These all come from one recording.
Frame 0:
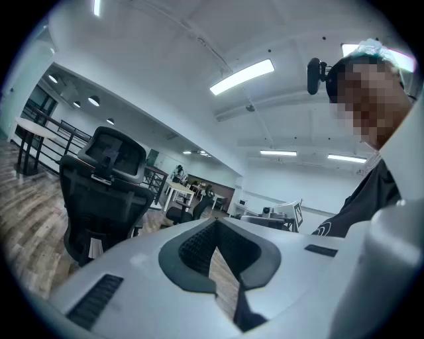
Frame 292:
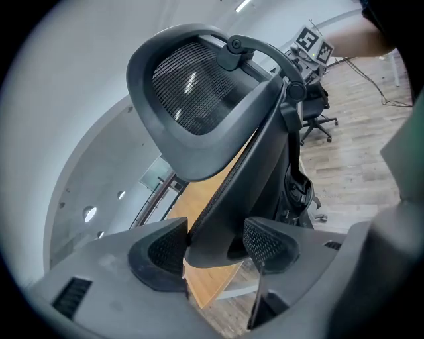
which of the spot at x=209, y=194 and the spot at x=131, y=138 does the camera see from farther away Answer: The spot at x=131, y=138.
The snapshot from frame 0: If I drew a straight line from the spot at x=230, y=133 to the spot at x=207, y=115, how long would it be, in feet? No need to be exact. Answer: 4 feet.
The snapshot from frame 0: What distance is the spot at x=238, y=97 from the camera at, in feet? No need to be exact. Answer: 7 feet.
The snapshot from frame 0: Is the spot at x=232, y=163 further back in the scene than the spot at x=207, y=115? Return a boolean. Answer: True
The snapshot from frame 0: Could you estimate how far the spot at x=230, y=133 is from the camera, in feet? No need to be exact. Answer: 13 feet.
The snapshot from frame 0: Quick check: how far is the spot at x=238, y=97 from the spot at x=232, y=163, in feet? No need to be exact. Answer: 8 feet.
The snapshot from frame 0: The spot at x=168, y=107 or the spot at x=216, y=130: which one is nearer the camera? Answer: The spot at x=168, y=107.
